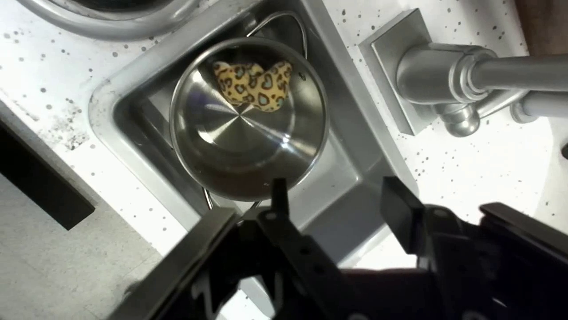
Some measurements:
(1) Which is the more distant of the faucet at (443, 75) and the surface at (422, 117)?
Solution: The surface at (422, 117).
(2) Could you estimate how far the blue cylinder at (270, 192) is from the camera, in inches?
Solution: Not found.
